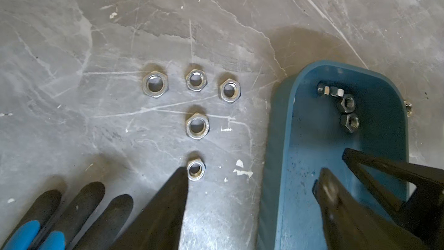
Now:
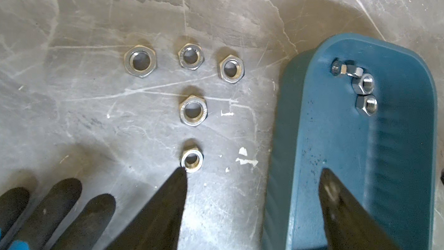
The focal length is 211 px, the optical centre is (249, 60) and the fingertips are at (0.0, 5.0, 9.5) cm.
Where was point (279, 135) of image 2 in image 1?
[271, 149]
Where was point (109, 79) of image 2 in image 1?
[129, 99]
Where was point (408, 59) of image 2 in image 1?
[380, 82]
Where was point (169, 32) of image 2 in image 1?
[178, 60]
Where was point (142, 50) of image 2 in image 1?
[156, 75]
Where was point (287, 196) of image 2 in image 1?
[276, 206]
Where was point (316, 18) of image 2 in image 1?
[303, 46]
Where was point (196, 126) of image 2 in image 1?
[199, 140]
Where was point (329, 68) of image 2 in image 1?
[314, 89]
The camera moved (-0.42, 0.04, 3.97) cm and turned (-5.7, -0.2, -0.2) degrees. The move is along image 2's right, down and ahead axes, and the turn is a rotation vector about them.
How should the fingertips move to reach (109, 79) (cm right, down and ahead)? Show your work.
Match in image 1: (129, 99)
Lens distortion: small
With the camera's turn undone = (129, 99) rotated by (5.7, 0.2, 0.2) degrees = (131, 77)
Shift in x = 131 − 109 = 22 px
Pixels from centre = 131 − 249 = -118 px
Depth = (focal length × move right − pixels from centre × move ahead) / shift = (211 × (-0.42) − (-118) × 3.97) / 22 = (-88.62 − (-468.46)) / 22 = 379.84 / 22 = 17.3 cm
Right of the camera = (x − centre x) × depth / focal length = (109 − 249) × 17.3 / 211 = -11.5 cm
Down from the camera = (y − centre y) × depth / focal length = (79 − 60) × 17.3 / 211 = 1.6 cm
Offset = (right, down, depth) − fingertips = (-11.5, 1.6, 17.3) − (0.0, 5.0, 9.5) = (-11.5, -3.4, 7.8) cm
Would closing now pinch that exact spot? no
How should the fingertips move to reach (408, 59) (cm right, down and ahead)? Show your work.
Match in image 1: (380, 82)
Lens distortion: small
With the camera's turn undone = (380, 82) rotated by (5.7, 0.2, 0.2) degrees = (380, 61)
Shift in x = 380 − 408 = -28 px
Pixels from centre = 380 − 249 = 131 px
Depth = (focal length × move right − pixels from centre × move ahead) / shift = (211 × (-0.42) − 131 × 3.97) / (-28) = (-88.62 − 520.07) / (-28) = -608.69 / (-28) = 21.7 cm
Right of the camera = (x − centre x) × depth / focal length = (408 − 249) × 21.7 / 211 = 16.4 cm
Down from the camera = (y − centre y) × depth / focal length = (59 − 60) × 21.7 / 211 = -0.1 cm
Offset = (right, down, depth) − fingertips = (16.4, -0.1, 21.7) − (0.0, 5.0, 9.5) = (16.4, -5.1, 12.2) cm
Would closing now pinch that exact spot? no
